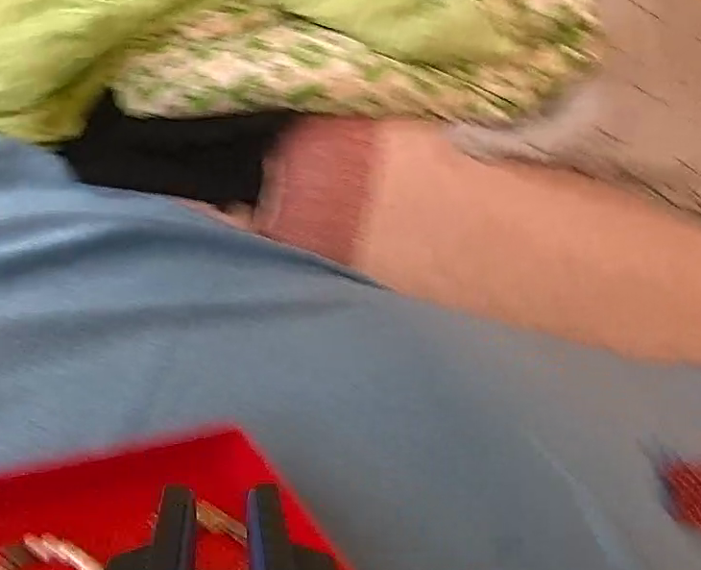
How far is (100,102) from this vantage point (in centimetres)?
60.4

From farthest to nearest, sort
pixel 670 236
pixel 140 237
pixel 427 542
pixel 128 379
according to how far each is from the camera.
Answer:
pixel 670 236 > pixel 140 237 > pixel 128 379 > pixel 427 542

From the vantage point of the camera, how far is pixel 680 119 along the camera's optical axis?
2.200 ft

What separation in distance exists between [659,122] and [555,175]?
0.172m

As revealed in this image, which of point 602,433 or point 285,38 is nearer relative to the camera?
point 602,433

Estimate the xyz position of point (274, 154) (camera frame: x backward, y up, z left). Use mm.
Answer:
(-662, 150, 83)

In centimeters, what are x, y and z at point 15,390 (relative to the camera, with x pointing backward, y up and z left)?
(-32.3, -6.4, 20.9)

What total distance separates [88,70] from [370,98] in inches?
12.16

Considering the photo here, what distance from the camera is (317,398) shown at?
429mm

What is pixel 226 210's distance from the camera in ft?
2.193

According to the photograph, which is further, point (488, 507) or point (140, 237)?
point (140, 237)

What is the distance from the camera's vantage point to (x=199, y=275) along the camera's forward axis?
0.515 meters

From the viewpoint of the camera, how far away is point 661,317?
0.712 metres

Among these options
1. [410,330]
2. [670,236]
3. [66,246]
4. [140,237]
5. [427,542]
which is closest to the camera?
[427,542]

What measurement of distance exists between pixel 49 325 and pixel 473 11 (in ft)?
1.714

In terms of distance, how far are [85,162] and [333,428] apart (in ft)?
1.307

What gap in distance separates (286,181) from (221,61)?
0.504 ft

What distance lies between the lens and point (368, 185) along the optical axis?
636mm

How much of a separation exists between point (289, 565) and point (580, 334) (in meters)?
0.681

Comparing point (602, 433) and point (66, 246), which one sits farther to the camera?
point (602, 433)

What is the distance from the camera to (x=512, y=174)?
658mm

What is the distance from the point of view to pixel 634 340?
28.09 inches

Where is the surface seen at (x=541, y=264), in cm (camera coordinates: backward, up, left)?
(-67.2, 2.7, -22.6)
